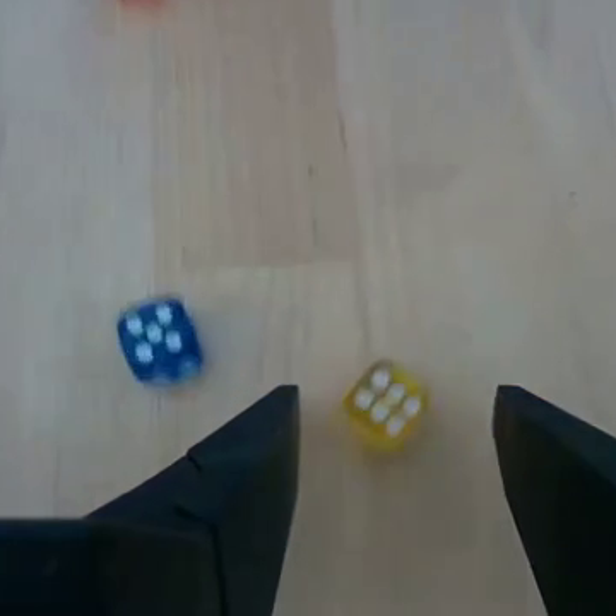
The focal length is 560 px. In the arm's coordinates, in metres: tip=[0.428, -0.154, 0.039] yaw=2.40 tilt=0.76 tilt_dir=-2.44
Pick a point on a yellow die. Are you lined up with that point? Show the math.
Yellow die: at (384, 406)
Where the gripper would land, going straight down: (388, 413)
Offset right in the image ≈ -0.001 m
Offset up in the image ≈ 0.001 m
Image right, in the arm's axes = (cos(yaw), sin(yaw)) = (cos(2.40), sin(2.40)) = (-0.737, 0.675)
Image up, in the arm's axes = (-sin(yaw), cos(yaw)) = (-0.675, -0.737)
Move = offset right × image right + offset up × image up = -0.001 × (-0.737, 0.675) + 0.001 × (-0.675, -0.737) = (0.000, -0.001) m
Goal = tip + move = (0.428, -0.154) + (0.000, -0.001) = (0.428, -0.155) m
Length of the move = √(0.000² + (-0.001)²) = 0.001 m
Lined up (within 0.02 m)? 0.001 < 0.02, so yes
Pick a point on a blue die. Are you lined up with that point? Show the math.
Blue die: at (158, 339)
Where the gripper would land, going straight down: (388, 413)
Offset right in the image ≈ -0.048 m
Offset up in the image ≈ 0.013 m
Image right, in the arm's axes = (cos(yaw), sin(yaw)) = (cos(2.40), sin(2.40)) = (-0.737, 0.675)
Image up, in the arm's axes = (-sin(yaw), cos(yaw)) = (-0.675, -0.737)
Move = offset right × image right + offset up × image up = -0.048 × (-0.737, 0.675) + 0.013 × (-0.675, -0.737) = (0.027, -0.042) m
Goal = tip + move = (0.428, -0.154) + (0.027, -0.042) = (0.455, -0.196) m
Length of the move = √(0.027² + (-0.042)²) = 0.050 m
Lined up (within 0.02 m)? 0.050 ≥ 0.02, so no
